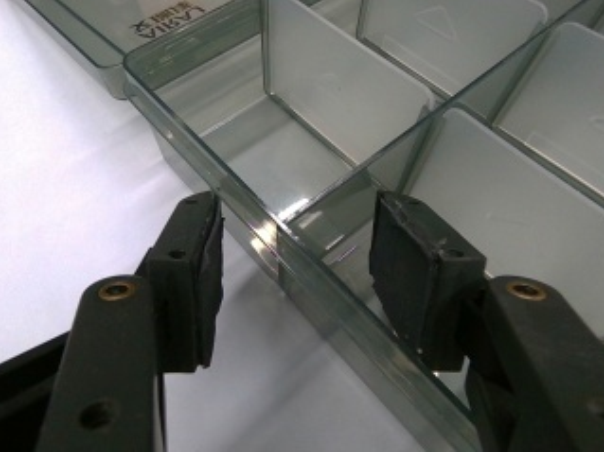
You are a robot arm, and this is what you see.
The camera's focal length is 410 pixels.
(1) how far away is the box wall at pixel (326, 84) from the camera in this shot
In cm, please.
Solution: approx. 12.3cm
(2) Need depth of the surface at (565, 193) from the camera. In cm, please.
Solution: approx. 8.6cm
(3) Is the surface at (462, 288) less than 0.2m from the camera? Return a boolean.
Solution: true
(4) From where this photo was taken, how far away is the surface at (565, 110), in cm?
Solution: approx. 12.7cm
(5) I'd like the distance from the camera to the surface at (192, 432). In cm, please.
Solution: approx. 9.9cm
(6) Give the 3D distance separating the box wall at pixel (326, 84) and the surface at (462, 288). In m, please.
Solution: approx. 0.079m
